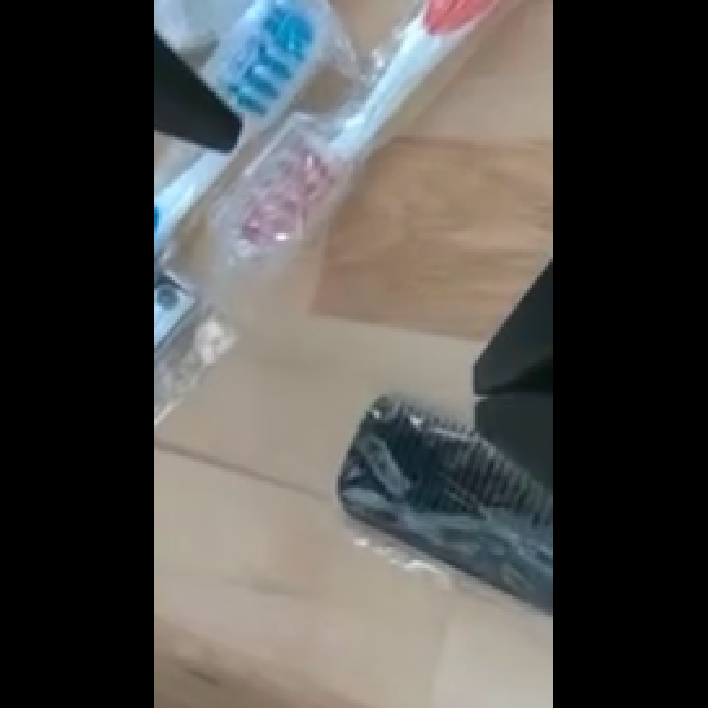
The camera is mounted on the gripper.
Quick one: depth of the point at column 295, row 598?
About 8.2 inches
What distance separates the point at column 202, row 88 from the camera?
About 6.5 inches
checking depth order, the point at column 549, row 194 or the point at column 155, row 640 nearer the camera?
The point at column 549, row 194
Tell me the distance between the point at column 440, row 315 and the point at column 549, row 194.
About 1.4 inches
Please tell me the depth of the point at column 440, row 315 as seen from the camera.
About 8.0 inches
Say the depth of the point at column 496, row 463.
About 7.4 inches
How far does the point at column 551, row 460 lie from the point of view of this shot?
About 3.1 inches
